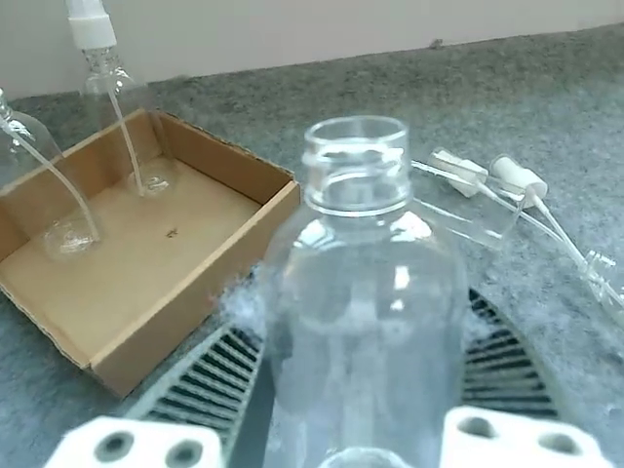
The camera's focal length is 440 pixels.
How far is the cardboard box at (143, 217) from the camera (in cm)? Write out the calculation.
Actual span ≈ 15.8 cm
Edges: (37, 325), (221, 140)
Span in pixels = √((221 − 37)² + (325 − 140)²) = 261 px
Depth = focal length × actual span ÷ span in pixels = 440 × 15.8 ÷ 261 = 26.6 cm
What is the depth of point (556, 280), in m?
0.268
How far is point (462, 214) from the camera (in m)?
0.307
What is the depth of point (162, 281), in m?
0.274
